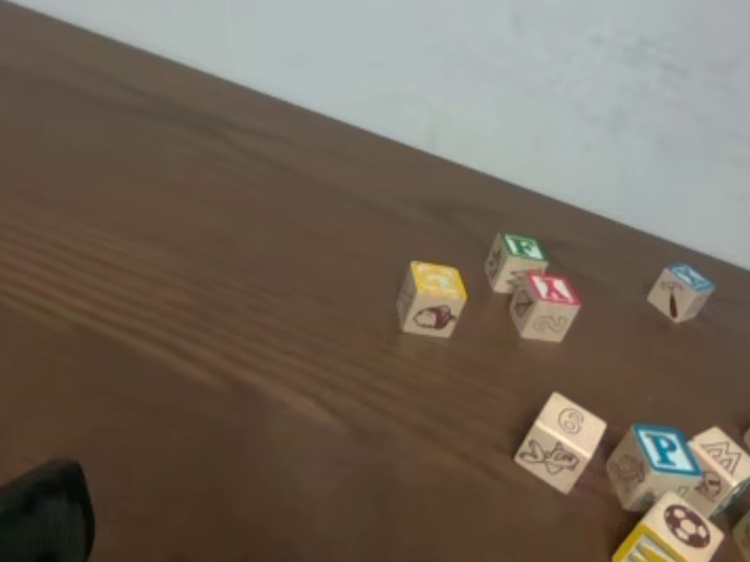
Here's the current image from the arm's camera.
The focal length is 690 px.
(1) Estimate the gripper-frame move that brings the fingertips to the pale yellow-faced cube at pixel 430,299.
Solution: 0.6 cm to the right, 11.8 cm down, 26.5 cm forward
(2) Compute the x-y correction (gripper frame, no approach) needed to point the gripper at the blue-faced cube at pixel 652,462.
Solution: 11.0 cm to the right, 15.6 cm down
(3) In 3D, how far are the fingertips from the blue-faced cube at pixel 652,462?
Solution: Around 26.0 cm
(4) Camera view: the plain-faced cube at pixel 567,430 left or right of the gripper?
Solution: Right
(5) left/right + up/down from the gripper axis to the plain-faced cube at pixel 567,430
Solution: 7.0 cm to the right, 14.2 cm down
